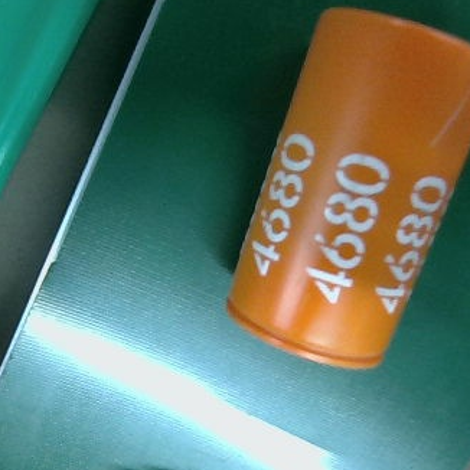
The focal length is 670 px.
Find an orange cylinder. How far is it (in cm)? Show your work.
Position in the image: (392, 94)
Endpoints: (288, 350), (418, 25)
Size in pixels = sqrt((418 - 288)^2 + (350 - 25)^2) = 350 px
Physical size: about 7.4 cm
Distance from the camera = focal length * physical size / size in pixels = 670 * 7.4 / 350 = 14.2 cm
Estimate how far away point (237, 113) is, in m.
0.185
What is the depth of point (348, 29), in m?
0.141
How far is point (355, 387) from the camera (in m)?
0.212
